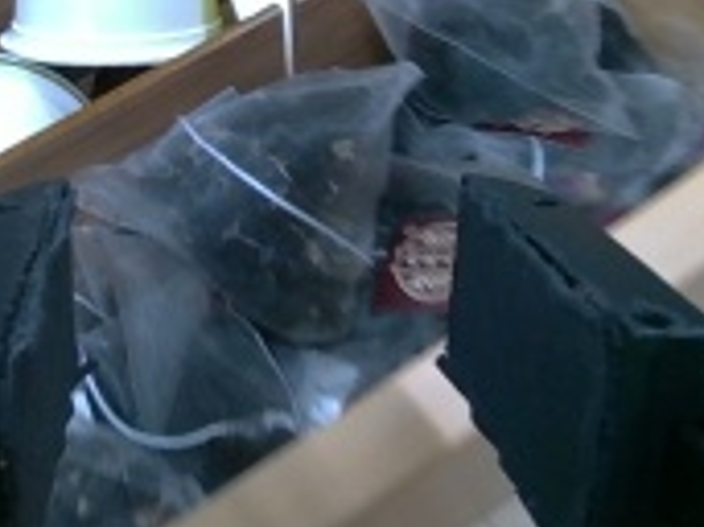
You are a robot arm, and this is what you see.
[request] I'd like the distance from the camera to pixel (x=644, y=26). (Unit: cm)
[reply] 18.7cm.
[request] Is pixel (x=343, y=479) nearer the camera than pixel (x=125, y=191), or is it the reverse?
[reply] Pixel (x=343, y=479).
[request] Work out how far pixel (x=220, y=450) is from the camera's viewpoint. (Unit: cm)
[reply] 13.7cm.
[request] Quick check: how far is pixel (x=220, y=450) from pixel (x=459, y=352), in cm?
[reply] 4.6cm.
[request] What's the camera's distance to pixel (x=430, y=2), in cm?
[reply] 16.0cm.
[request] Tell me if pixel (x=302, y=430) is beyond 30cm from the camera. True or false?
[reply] False.
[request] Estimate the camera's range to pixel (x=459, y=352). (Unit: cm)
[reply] 11.0cm.
